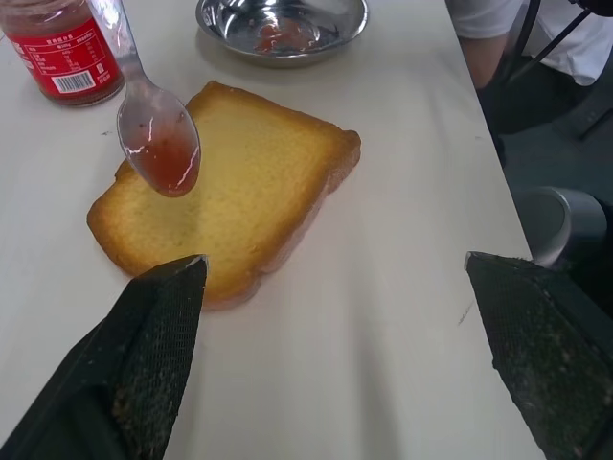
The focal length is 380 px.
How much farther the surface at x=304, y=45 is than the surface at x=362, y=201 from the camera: nine centimetres.
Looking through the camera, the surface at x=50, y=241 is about twenty centimetres away.
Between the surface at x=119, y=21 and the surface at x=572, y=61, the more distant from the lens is the surface at x=572, y=61.
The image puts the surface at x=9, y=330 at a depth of seventeen centimetres.
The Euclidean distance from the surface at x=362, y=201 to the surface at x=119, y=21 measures fourteen centimetres.
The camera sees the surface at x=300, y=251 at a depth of twenty centimetres.
